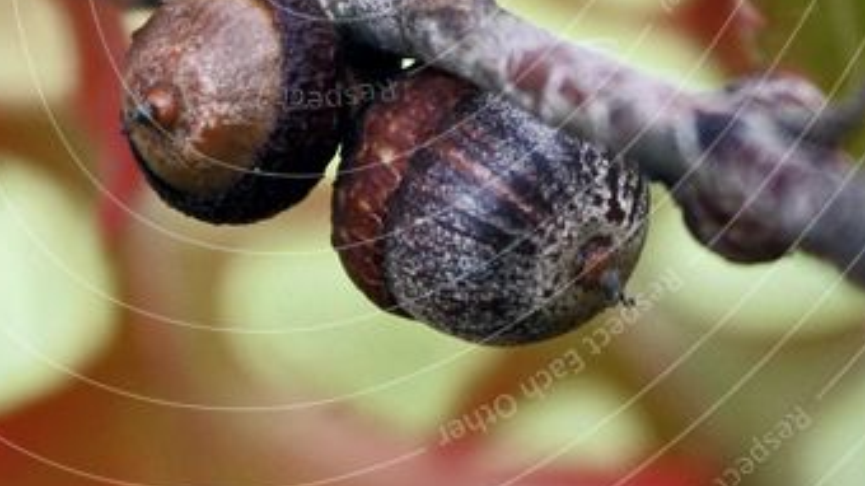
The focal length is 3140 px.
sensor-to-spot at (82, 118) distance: 15.7 cm
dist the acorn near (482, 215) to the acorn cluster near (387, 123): 0.5 cm
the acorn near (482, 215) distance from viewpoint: 12.8 cm
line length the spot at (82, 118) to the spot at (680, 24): 3.0 cm
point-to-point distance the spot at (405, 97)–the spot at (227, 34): 0.8 cm
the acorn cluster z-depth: 12.9 cm
